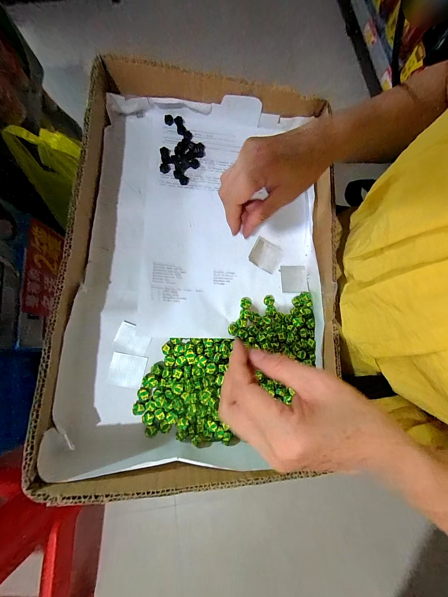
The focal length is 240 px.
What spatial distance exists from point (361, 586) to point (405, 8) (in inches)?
62.71

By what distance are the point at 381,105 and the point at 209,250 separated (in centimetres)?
22.9

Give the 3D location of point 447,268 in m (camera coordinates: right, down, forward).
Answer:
(0.135, -0.018, 0.144)

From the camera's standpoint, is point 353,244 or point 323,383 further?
point 353,244

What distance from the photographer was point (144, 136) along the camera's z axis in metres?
0.319

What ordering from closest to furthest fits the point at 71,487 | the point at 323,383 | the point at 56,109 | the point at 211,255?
the point at 323,383
the point at 71,487
the point at 211,255
the point at 56,109

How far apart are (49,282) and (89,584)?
0.733 m

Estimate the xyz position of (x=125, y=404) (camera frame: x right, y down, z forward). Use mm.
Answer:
(-104, 112, 252)

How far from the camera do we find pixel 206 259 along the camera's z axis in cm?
29.9

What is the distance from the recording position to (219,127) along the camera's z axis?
1.078 feet

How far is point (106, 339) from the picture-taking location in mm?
257

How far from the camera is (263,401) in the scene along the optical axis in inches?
6.14

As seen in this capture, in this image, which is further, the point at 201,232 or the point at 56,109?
the point at 56,109

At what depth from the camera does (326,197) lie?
11.50 inches

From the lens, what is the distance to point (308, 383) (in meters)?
0.164

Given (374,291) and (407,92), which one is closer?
(374,291)

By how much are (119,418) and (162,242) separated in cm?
20.2

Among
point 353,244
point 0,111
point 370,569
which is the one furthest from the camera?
point 370,569

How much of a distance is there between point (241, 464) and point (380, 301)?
191mm

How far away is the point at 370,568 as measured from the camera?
0.658 metres

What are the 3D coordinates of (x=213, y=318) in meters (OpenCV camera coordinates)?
(-0.012, 0.024, 0.283)

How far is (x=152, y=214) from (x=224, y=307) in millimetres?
145

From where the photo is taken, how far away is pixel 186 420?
25.0 centimetres
